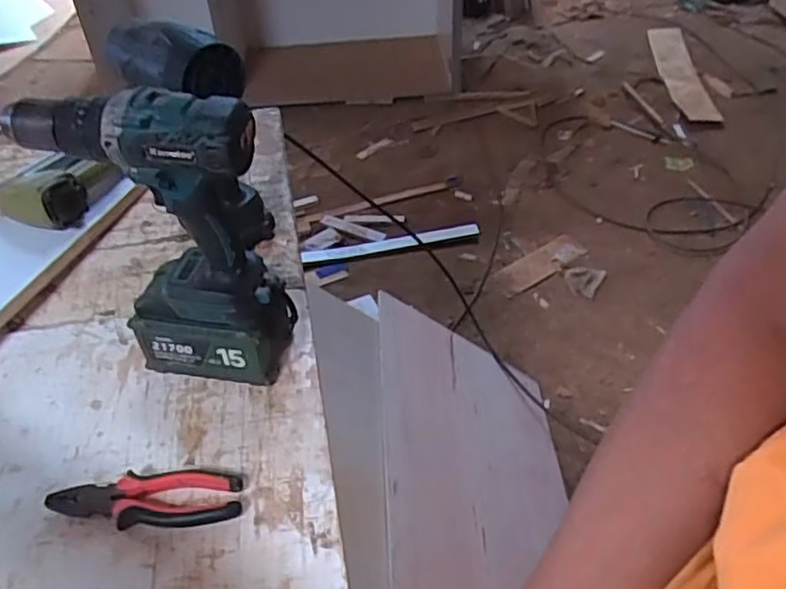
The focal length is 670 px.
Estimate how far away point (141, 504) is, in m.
0.552
